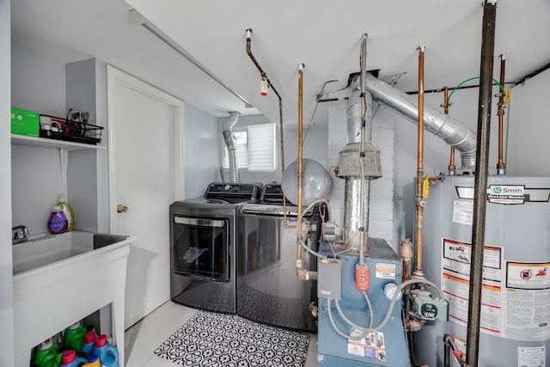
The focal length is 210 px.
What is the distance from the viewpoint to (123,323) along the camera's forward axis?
1.40m

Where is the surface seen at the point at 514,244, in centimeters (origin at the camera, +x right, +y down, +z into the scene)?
(105, 27, 90)

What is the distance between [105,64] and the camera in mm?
1565

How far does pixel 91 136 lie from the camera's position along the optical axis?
5.03 feet

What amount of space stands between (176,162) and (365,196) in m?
1.97

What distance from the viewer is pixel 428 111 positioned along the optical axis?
1.08 metres

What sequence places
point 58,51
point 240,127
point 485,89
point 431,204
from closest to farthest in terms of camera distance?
1. point 485,89
2. point 431,204
3. point 58,51
4. point 240,127

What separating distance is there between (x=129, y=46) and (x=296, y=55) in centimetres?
114

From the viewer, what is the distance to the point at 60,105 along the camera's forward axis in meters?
1.54

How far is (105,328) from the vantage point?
1.47 m

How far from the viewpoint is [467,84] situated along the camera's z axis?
1432mm

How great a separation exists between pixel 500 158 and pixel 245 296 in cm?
206

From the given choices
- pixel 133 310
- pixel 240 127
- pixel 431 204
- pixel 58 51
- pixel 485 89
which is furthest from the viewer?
pixel 240 127

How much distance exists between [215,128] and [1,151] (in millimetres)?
2193

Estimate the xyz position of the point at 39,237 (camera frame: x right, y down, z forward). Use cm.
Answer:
(-155, 36, 136)

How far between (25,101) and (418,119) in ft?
7.80

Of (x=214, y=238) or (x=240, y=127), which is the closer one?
(x=214, y=238)

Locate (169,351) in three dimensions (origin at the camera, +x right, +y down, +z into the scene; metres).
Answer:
(-0.80, 1.27, 1.57)

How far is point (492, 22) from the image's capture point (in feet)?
2.44

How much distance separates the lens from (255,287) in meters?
1.86

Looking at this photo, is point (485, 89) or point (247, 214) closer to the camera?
point (485, 89)

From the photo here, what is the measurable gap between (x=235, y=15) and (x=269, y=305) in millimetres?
2002
